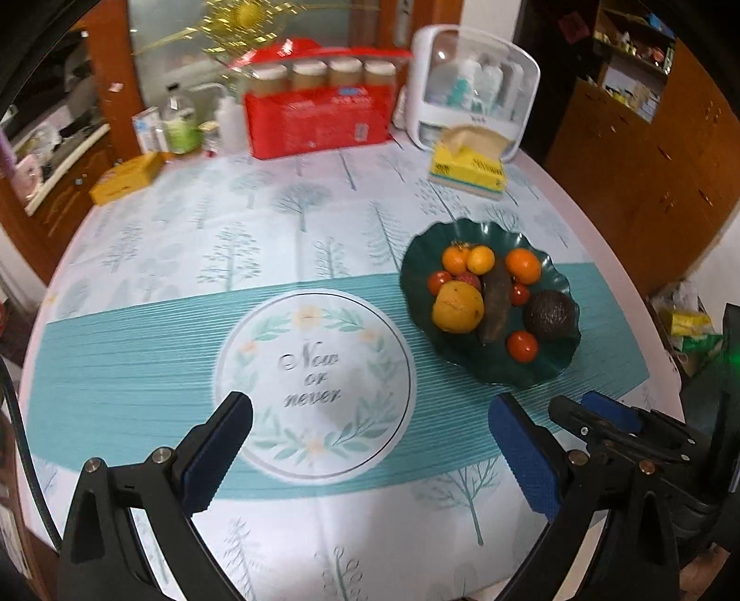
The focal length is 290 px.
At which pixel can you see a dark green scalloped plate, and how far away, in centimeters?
(556, 366), 26.0 centimeters

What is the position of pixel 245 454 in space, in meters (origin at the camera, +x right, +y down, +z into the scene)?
(-0.112, 0.136, 0.214)

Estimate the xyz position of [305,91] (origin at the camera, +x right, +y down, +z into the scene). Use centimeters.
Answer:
(-10.7, -35.8, 38.6)

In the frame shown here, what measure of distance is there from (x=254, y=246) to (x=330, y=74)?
337 millimetres

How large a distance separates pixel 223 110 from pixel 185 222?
10.81 inches

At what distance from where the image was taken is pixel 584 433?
11.9 centimetres

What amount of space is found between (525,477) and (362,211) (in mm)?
389

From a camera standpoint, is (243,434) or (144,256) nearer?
(243,434)

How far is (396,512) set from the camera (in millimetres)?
195

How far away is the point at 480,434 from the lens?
0.784 feet

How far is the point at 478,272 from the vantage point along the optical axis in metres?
0.298

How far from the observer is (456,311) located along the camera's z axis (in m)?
0.261

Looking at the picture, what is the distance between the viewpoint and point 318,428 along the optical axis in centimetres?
23.5

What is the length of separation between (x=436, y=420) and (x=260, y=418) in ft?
0.537

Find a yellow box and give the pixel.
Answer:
(125, 177)

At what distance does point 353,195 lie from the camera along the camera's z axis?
42.9 centimetres

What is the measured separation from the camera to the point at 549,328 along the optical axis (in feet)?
0.858

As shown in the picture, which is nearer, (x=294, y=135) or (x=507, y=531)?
(x=507, y=531)

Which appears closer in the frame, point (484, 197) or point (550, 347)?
point (550, 347)
